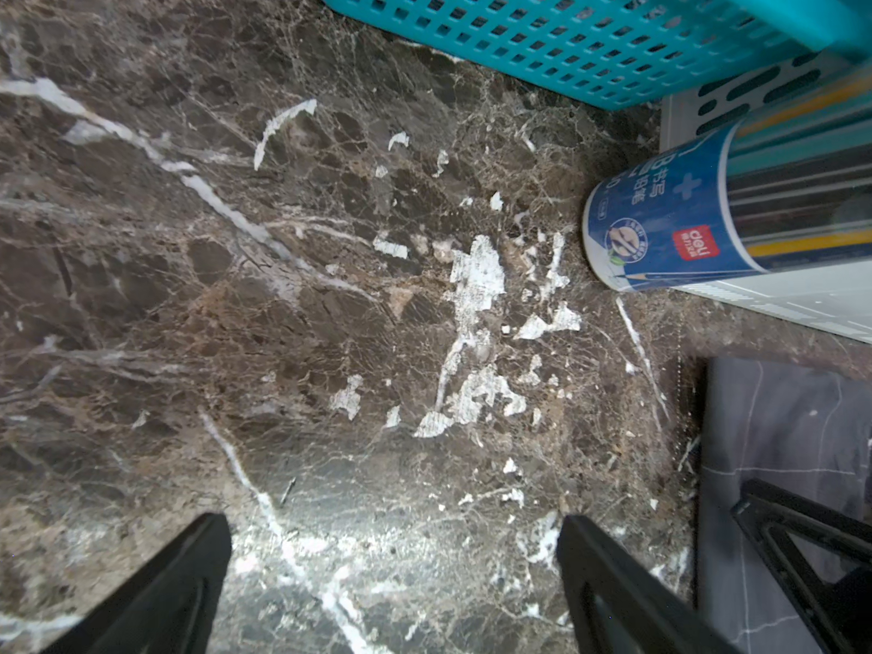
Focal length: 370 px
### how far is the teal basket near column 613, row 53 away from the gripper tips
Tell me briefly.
Close to 215 mm.

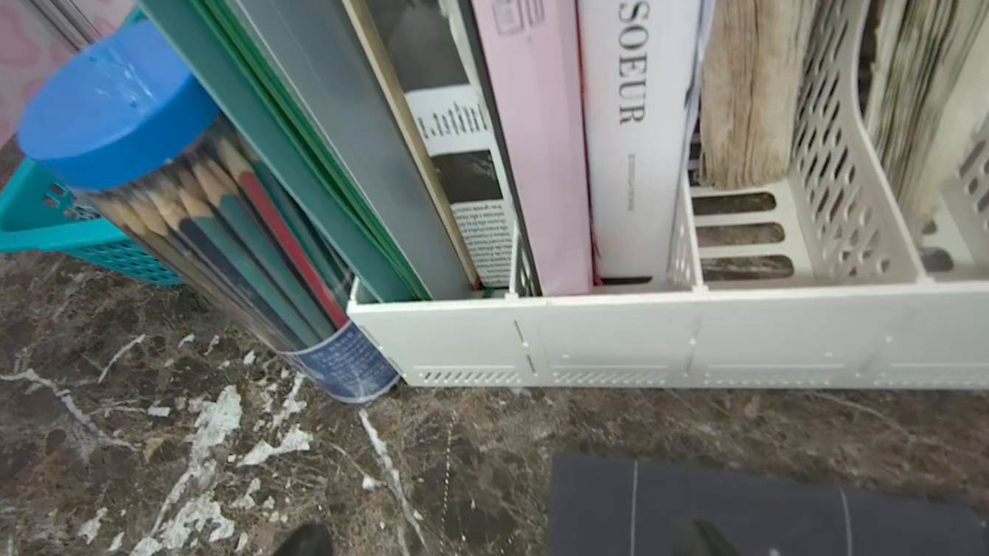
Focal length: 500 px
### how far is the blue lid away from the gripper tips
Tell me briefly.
Close to 164 mm.

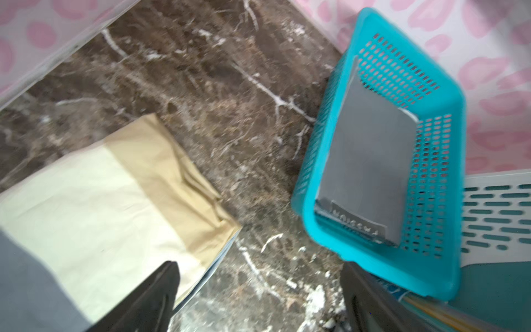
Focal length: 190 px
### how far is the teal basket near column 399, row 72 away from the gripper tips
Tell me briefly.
Close to 416 mm.

